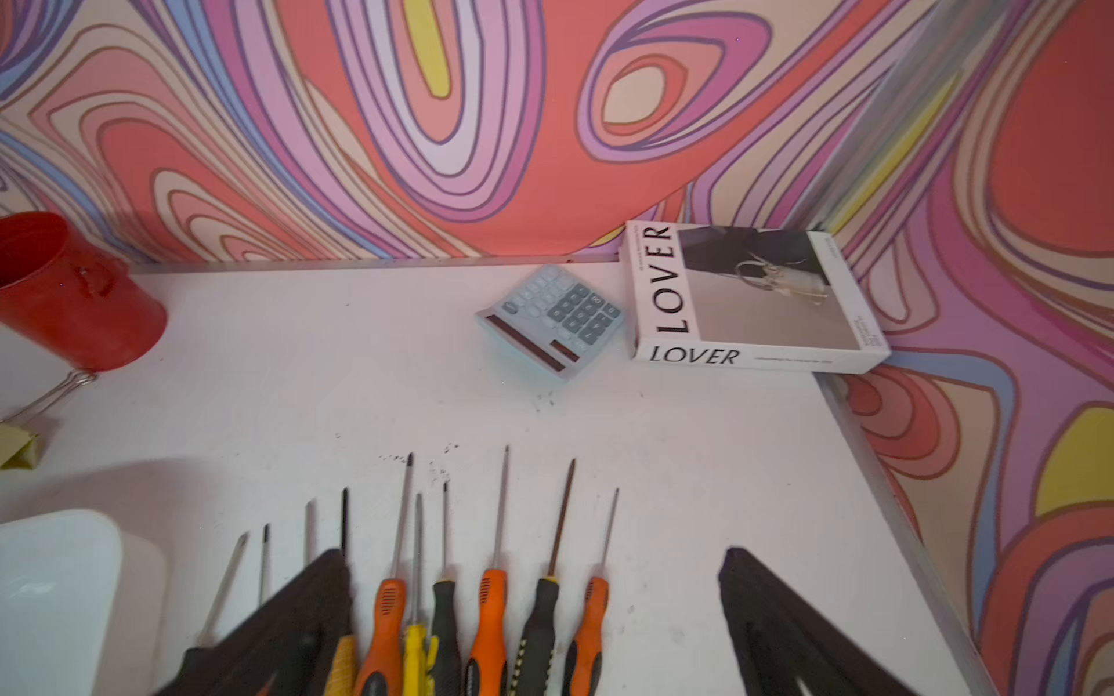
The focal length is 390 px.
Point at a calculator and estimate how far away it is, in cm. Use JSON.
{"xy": [552, 321], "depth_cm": 44.0}
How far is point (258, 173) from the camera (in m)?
0.436
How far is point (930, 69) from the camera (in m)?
0.371
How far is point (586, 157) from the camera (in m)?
0.448
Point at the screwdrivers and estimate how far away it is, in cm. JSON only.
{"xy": [489, 622], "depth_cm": 29.2}
